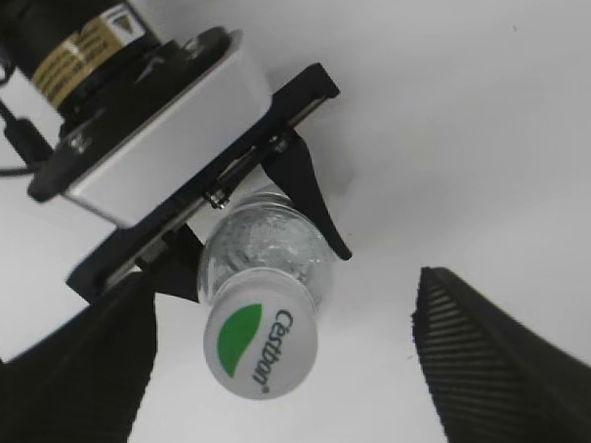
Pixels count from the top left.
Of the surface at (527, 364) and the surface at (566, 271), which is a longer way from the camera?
I'd go with the surface at (566, 271).
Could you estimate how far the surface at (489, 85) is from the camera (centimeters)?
29.7 centimeters from the camera.
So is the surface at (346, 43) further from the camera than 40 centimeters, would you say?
no
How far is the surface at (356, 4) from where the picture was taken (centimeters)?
About 29.0 centimeters from the camera.
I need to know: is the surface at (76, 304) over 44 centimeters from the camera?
no
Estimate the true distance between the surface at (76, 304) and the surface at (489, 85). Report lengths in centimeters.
~29.3 centimeters
